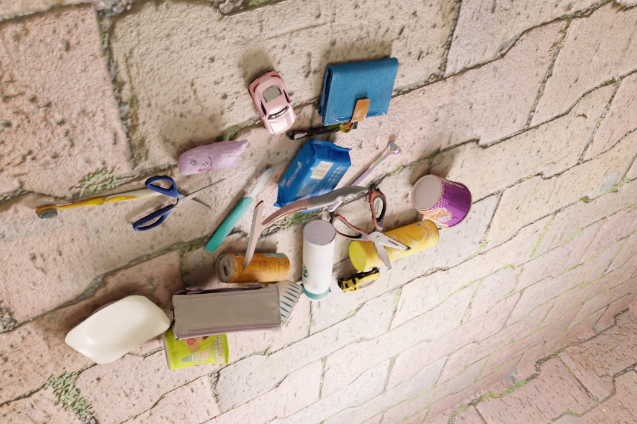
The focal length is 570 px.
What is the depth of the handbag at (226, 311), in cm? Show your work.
Opposite edges: (173, 318), (280, 308)
Real size across the line of sight ≈ 20.6 cm
Size in pixels = sqrt((280 - 173)^2 + (318 - 308)^2) = 107 px
Distance from the camera = focal length * real size / size in pixels = 570 * 20.6 / 107 = 109.7 cm
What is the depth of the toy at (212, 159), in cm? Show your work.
Opposite edges: (177, 162), (245, 148)
Real size across the line of sight ≈ 10.8 cm
Size in pixels = sqrt((245 - 177)^2 + (162 - 148)^2) = 69 px
Distance from the camera = focal length * real size / size in pixels = 570 * 10.8 / 69 = 89.2 cm
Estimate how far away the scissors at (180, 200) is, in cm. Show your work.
Opposite edges: (134, 229), (224, 179)
Real size across the line of sight ≈ 16.7 cm
Size in pixels = sqrt((224 - 134)^2 + (229 - 179)^2) = 103 px
Distance from the camera = focal length * real size / size in pixels = 570 * 16.7 / 103 = 92.4 cm
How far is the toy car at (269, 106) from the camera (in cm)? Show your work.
Opposite edges: (261, 74), (286, 131)
Real size across the line of sight ≈ 9.5 cm
Size in pixels = sqrt((286 - 261)^2 + (131 - 74)^2) = 62 px
Distance from the camera = focal length * real size / size in pixels = 570 * 9.5 / 62 = 87.3 cm
